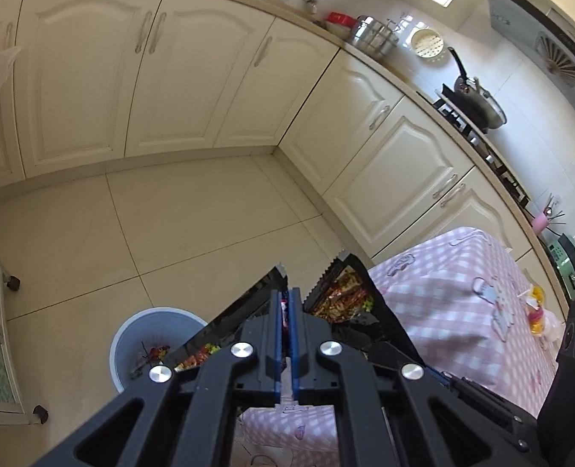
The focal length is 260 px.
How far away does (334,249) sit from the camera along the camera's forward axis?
1.265 meters

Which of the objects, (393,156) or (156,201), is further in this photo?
(393,156)

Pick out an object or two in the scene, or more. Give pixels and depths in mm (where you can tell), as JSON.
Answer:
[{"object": "grey bin", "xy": [152, 343], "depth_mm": 530}, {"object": "black snack wrapper", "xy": [237, 322]}, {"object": "pink-clothed counter", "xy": [450, 287], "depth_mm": 258}]

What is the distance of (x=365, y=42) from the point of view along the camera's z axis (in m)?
1.170

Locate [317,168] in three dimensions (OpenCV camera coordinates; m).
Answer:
(0.154, -0.330, 1.308)

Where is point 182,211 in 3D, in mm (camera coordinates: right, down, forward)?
(-408, -86, 958)

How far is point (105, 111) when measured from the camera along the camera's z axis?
0.644 m

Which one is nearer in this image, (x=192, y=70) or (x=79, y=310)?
(x=79, y=310)

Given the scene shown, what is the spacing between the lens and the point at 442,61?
1105mm

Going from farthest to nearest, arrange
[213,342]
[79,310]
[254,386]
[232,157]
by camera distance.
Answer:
1. [232,157]
2. [79,310]
3. [213,342]
4. [254,386]

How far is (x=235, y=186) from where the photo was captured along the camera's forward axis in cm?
118.5

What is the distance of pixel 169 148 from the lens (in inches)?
38.95

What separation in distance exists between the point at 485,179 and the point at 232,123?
42.81 inches

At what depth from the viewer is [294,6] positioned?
1.149m

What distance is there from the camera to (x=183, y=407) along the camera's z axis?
0.202 ft

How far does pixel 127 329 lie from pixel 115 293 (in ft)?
1.033

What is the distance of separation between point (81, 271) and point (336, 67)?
133.7 cm

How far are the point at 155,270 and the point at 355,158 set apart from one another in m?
0.952
